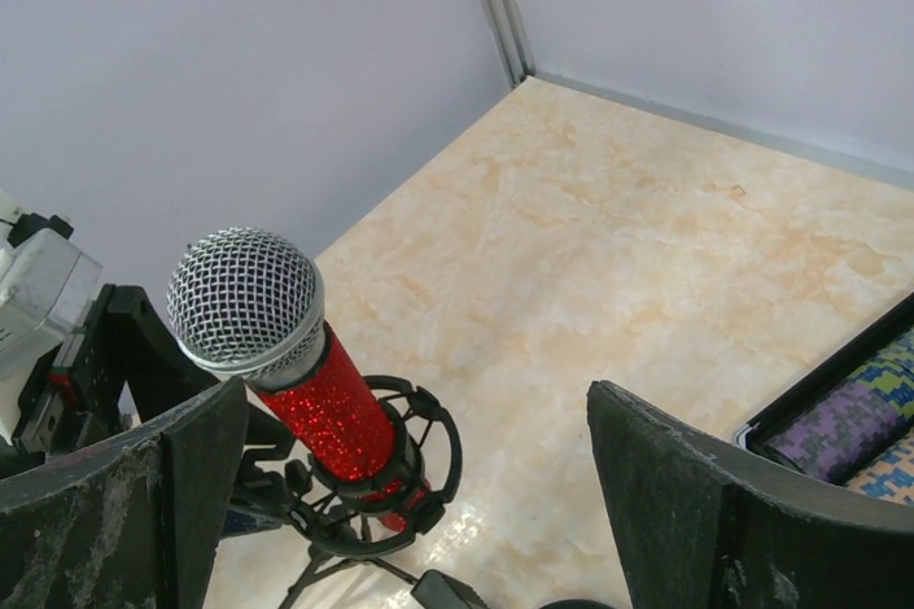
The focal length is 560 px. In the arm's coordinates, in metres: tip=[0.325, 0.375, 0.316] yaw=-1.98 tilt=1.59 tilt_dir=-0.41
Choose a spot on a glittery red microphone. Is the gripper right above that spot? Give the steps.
Glittery red microphone: pixel (246, 288)
Going straight down, the gripper lands: below the picture
Offset right in the picture ≈ -0.051 m
Offset up in the picture ≈ 0.040 m
Picture right, in the arm's axes = (cos(yaw), sin(yaw)) = (cos(-1.98), sin(-1.98)) = (-0.398, -0.917)
Picture up, in the arm's axes = (-sin(yaw), cos(yaw)) = (0.917, -0.398)
Move = offset right × picture right + offset up × picture up = -0.051 × (-0.398, -0.917) + 0.040 × (0.917, -0.398) = (0.057, 0.031) m
Target = tip + move = (0.325, 0.375) + (0.057, 0.031) = (0.382, 0.406) m
Length of the move = √(0.057² + 0.031²) = 0.065 m
Lined up (within 0.02 m)? 0.065 ≥ 0.02, so no
